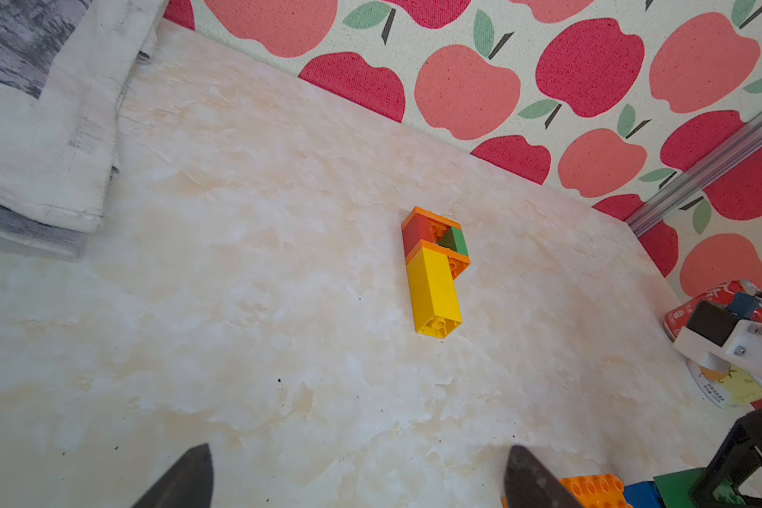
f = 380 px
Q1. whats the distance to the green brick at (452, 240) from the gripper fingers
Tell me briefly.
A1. roughly 36.4 cm

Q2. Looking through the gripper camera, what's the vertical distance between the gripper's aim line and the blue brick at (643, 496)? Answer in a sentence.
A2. Shift 23.5 cm down to line up.

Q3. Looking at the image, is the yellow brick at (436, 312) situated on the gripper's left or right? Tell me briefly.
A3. Right for the yellow brick at (436, 312).

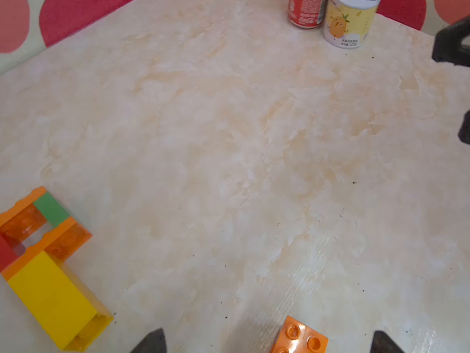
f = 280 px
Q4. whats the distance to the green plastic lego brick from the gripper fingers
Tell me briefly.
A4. roughly 26.9 cm

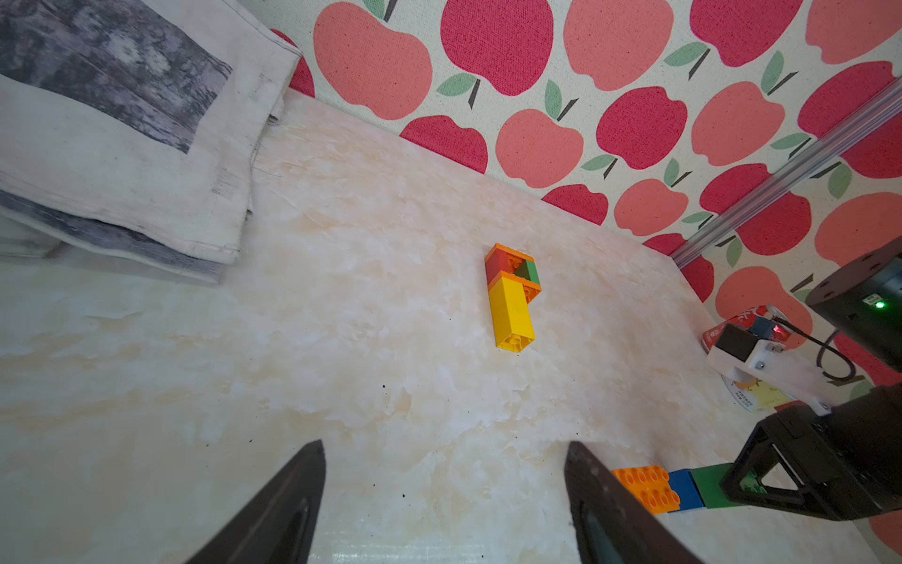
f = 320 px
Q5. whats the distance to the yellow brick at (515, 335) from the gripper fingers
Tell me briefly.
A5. roughly 27.0 cm

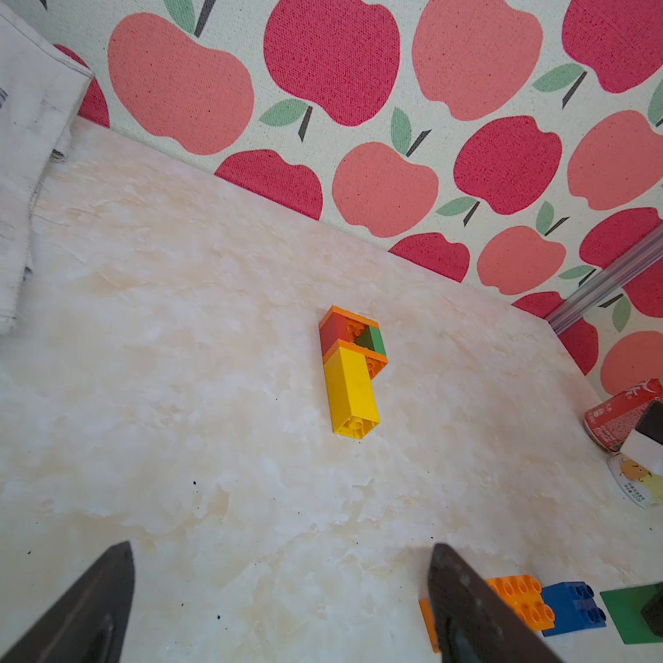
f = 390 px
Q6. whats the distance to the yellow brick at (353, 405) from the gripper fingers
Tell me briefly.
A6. roughly 27.2 cm

